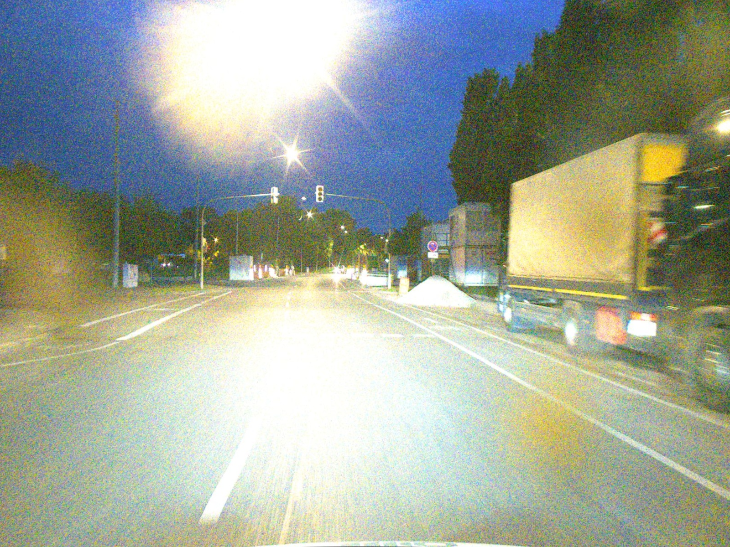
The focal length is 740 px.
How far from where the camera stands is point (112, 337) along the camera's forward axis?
17344 mm

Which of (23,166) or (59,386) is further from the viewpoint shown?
(23,166)

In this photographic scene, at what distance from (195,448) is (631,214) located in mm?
8223

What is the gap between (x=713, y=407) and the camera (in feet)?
28.7

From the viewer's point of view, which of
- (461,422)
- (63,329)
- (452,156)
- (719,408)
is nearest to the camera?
(461,422)

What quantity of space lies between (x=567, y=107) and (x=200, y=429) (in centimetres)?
2874

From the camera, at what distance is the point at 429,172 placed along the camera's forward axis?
4215 centimetres

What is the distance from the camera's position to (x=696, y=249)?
9.28 meters

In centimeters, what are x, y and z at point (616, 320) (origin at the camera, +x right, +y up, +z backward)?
(431, -77, -1267)

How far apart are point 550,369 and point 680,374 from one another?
2337 millimetres

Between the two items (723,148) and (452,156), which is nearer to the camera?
(723,148)

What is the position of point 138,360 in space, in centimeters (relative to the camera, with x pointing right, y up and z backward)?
(-383, -140, -1245)

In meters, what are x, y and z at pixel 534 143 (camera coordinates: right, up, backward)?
(8.86, 6.48, -38.46)

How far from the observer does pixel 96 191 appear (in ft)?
162

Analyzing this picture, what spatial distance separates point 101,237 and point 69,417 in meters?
43.3

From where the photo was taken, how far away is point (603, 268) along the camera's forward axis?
42.0 feet

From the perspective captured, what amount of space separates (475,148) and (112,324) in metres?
42.5

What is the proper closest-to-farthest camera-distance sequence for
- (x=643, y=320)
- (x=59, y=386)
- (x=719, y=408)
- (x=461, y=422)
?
1. (x=461, y=422)
2. (x=719, y=408)
3. (x=59, y=386)
4. (x=643, y=320)

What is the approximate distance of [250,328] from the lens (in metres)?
18.6

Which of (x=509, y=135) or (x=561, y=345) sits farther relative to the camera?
(x=509, y=135)

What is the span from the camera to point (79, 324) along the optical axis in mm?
20561

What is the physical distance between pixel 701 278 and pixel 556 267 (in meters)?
5.88

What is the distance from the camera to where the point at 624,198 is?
12011mm
